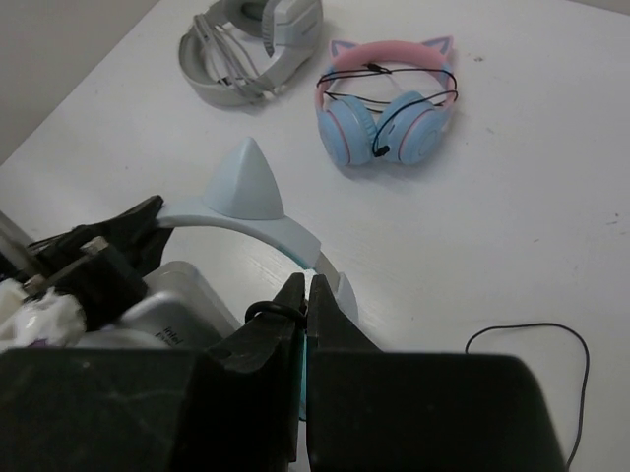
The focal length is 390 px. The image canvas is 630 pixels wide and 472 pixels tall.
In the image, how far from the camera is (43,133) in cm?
63.0

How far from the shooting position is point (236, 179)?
218 mm

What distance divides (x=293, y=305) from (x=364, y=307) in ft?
1.090

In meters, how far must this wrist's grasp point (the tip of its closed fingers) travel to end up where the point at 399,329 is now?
0.291

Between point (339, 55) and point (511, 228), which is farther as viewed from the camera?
point (339, 55)

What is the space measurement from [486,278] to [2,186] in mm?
719

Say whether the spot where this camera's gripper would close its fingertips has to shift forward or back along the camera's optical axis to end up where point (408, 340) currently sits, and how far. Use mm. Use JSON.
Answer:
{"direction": "forward", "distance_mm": 259}

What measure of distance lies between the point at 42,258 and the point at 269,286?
12.95 inches

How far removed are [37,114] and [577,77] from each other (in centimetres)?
80.9

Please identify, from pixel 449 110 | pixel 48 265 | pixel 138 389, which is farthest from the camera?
pixel 449 110

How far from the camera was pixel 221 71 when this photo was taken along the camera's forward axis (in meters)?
0.600

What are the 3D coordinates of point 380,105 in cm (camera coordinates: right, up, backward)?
(7.7, 17.3, -52.4)

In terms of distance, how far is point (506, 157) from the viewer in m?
0.464

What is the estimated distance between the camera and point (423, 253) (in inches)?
17.32

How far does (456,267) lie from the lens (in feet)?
1.402

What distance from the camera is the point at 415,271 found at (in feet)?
1.423

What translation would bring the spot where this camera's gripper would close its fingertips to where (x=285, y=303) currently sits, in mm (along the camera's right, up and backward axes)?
(-5, -1, 40)

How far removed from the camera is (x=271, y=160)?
0.526m

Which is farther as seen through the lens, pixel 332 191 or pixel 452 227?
pixel 332 191

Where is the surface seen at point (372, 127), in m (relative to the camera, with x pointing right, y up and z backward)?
(0.055, 0.119, -0.435)

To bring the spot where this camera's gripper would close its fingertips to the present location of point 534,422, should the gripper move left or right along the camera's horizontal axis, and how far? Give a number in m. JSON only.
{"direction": "right", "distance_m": 0.022}

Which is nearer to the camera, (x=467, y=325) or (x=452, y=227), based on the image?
(x=467, y=325)

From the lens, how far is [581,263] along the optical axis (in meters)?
0.405

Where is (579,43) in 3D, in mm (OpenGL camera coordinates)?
(338, 251, -505)

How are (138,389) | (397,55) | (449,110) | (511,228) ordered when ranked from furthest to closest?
(397,55), (449,110), (511,228), (138,389)

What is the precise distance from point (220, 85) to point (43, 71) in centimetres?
31.3
